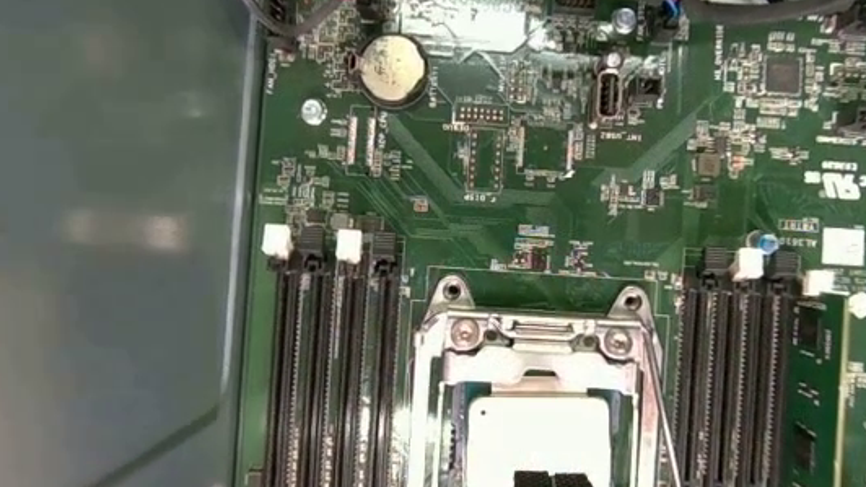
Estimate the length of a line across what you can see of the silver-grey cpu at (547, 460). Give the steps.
Actual size ≈ 4.3 cm
Edges: (466, 460), (611, 460)
Size in pixels = 611 - 466 = 145 px
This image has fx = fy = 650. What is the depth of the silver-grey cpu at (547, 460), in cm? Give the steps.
Depth = focal length * actual size / size in pixels = 650 * 4.3 / 145 = 19.3 cm
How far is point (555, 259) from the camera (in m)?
0.200
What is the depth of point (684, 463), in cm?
19.7
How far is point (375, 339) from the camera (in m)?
0.195
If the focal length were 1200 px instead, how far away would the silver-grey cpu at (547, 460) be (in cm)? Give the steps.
Depth = focal length * actual size / size in pixels = 1200 * 4.3 / 145 = 35.6 cm
